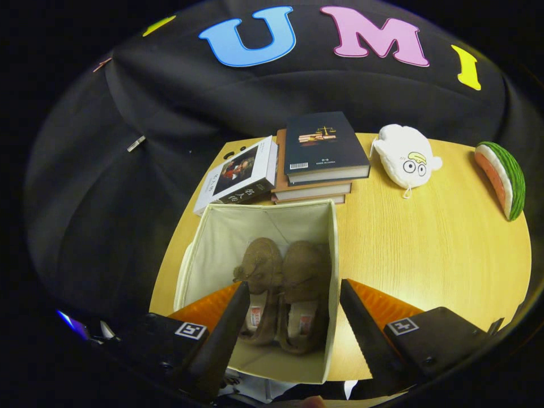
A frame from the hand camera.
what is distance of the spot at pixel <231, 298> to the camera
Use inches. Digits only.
4.6
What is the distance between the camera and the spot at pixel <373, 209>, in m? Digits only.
0.368
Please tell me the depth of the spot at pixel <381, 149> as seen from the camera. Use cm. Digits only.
35.4
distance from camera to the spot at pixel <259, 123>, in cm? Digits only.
68.3
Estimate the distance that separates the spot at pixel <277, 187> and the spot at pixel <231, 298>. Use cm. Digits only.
29.6
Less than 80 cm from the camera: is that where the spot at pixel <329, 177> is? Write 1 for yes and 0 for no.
1
